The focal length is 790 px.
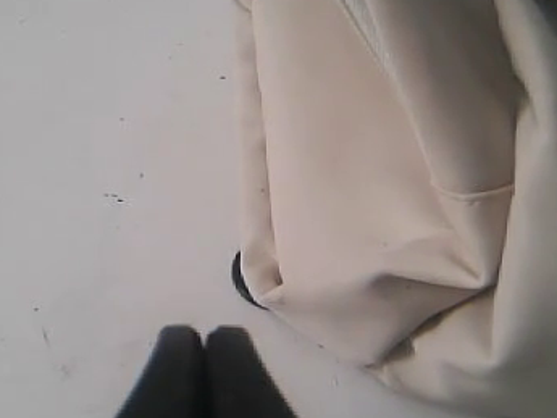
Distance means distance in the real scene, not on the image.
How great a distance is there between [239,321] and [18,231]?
96 mm

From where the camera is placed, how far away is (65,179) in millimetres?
318

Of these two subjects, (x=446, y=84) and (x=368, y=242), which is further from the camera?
(x=368, y=242)

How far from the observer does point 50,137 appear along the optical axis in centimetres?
33.7

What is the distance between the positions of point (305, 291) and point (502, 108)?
0.288 feet

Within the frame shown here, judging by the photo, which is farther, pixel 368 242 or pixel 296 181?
pixel 296 181

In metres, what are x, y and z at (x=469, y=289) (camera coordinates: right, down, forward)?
(0.050, 0.021, 0.220)

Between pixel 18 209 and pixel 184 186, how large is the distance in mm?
67

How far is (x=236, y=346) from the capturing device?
111 mm

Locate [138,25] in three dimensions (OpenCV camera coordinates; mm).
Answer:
(-72, -94, 399)

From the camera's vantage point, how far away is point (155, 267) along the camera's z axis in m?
0.286

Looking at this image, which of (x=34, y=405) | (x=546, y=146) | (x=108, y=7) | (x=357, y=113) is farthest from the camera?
(x=108, y=7)

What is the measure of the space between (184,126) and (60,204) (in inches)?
2.60

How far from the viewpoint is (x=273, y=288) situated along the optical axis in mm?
266

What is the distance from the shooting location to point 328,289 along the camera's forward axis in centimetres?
24.9

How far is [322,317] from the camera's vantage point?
256mm

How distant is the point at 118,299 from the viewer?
27.5 cm

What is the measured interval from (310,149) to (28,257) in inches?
4.72

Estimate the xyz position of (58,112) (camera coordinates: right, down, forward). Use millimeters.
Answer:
(-99, -44, 351)

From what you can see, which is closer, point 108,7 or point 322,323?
point 322,323

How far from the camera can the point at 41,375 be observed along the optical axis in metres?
0.255

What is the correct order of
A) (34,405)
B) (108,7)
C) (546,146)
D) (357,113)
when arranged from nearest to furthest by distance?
(546,146)
(34,405)
(357,113)
(108,7)

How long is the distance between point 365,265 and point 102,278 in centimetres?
9.8
